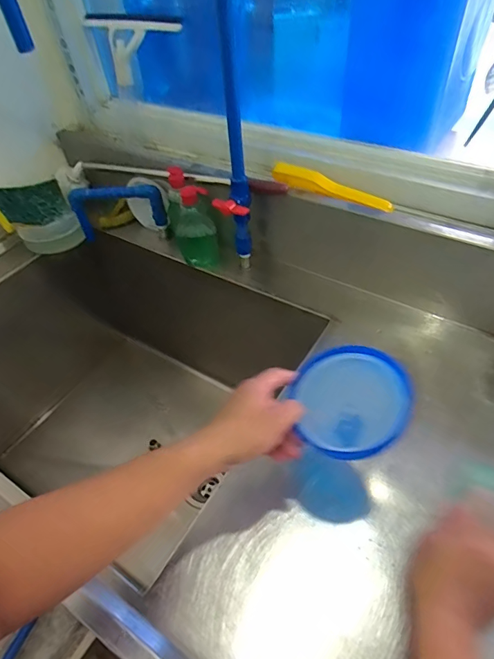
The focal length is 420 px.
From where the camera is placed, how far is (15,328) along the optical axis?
0.873 m

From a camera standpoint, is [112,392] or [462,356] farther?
[112,392]

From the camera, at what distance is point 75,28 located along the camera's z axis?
844mm

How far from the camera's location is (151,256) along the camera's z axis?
0.985m

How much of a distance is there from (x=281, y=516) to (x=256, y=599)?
0.087m

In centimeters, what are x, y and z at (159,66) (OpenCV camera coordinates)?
(-20.1, -60.5, 96.1)

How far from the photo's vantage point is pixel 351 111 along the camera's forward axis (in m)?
0.720

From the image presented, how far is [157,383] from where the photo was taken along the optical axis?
46.96 inches

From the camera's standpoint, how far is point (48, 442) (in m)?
1.046

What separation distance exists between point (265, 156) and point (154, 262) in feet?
1.242

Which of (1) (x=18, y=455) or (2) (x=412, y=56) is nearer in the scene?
(2) (x=412, y=56)

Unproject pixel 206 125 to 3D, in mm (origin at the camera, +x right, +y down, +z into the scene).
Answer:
(-103, -518, 1063)

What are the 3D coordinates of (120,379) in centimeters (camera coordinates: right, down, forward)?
(-34.2, 13.6, 113.3)

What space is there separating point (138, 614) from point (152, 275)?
0.746 m

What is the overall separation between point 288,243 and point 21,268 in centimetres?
52.9

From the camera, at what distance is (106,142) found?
944 millimetres

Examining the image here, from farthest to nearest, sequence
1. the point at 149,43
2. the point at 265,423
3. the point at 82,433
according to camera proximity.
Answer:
the point at 82,433 → the point at 149,43 → the point at 265,423

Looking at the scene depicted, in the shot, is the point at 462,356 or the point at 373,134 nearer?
the point at 462,356

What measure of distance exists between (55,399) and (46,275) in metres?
0.333

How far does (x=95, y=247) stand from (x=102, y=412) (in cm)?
46.2

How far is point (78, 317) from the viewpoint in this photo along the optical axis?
97.9 centimetres

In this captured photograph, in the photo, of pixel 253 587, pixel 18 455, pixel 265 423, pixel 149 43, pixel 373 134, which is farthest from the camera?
pixel 18 455

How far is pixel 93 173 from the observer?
932 mm
